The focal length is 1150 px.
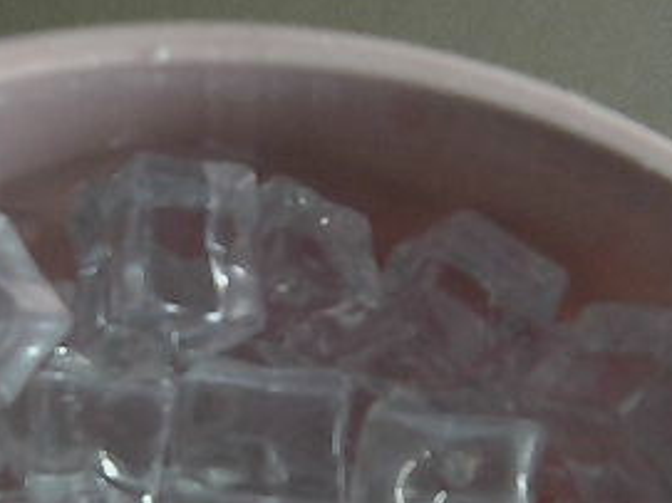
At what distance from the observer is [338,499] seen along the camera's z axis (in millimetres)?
155

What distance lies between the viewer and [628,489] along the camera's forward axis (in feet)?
0.519

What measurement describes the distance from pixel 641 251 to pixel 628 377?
2.1 cm

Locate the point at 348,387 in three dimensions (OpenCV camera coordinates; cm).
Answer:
(0.2, 1.9, 15.9)

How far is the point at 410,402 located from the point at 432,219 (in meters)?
0.026

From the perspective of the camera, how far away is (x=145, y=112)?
0.129 m

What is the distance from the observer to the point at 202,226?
0.156 meters

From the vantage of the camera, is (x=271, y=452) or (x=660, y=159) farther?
(x=271, y=452)

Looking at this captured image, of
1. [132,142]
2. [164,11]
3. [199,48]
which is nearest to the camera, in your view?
[199,48]

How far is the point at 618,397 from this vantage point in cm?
15.6

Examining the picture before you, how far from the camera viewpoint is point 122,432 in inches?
6.09

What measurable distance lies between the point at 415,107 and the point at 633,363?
0.182 ft

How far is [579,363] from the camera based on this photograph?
0.521 ft

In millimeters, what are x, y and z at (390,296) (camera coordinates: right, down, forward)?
(8, 6, 163)

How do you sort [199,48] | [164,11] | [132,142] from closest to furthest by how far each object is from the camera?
[199,48]
[132,142]
[164,11]

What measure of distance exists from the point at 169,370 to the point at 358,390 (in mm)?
26

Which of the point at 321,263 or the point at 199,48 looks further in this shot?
the point at 321,263

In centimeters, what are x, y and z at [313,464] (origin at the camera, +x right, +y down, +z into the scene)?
(-0.3, 2.9, 15.6)

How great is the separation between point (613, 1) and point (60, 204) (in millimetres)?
114

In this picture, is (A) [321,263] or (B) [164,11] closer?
(A) [321,263]

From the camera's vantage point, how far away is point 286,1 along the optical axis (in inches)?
8.19

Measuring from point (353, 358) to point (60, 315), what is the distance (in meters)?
0.041

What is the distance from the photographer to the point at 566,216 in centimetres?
14.6
